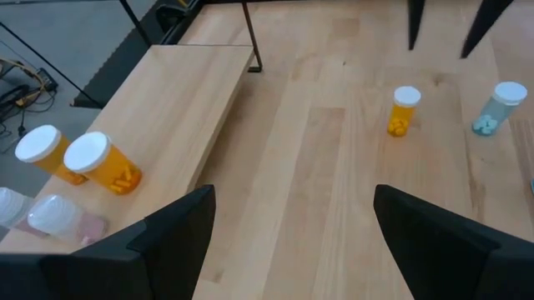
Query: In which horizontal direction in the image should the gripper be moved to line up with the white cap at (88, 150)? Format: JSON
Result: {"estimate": "left"}
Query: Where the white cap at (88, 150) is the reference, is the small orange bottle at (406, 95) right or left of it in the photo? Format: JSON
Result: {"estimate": "right"}
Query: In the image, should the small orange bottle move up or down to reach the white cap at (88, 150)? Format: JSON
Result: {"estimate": "down"}
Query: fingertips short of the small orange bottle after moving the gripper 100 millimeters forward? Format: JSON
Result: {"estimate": true}
